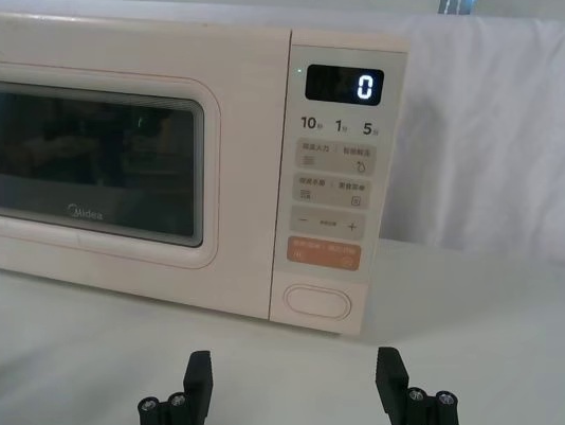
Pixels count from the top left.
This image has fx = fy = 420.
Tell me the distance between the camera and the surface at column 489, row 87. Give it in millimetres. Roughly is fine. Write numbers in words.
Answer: Five hundred seventy-seven millimetres.
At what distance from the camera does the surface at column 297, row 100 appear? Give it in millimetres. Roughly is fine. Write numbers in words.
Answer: Three hundred millimetres.
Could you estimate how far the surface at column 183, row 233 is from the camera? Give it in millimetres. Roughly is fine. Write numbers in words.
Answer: Three hundred sixty-two millimetres.
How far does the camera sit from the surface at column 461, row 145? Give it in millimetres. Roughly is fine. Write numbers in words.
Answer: Six hundred seven millimetres.
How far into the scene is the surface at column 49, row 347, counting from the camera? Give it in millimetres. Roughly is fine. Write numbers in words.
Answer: Three hundred thirty-one millimetres.
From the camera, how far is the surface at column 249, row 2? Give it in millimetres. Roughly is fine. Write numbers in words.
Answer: Six hundred ninety-three millimetres.
